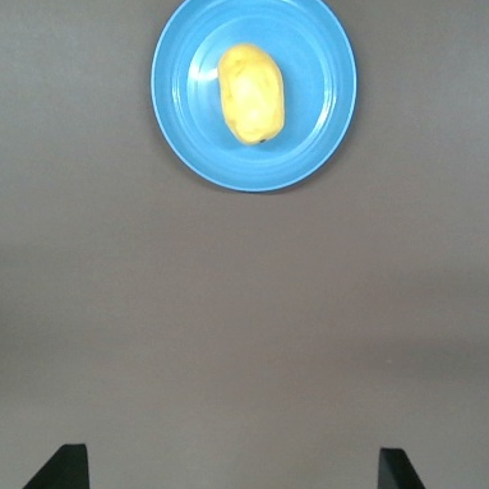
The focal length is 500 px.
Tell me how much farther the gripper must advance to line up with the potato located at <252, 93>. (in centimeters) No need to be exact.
Something like 31 cm.
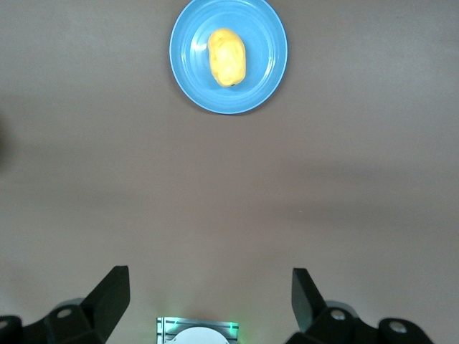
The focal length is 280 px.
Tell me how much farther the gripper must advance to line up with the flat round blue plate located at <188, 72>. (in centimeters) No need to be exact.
Something like 35 cm.
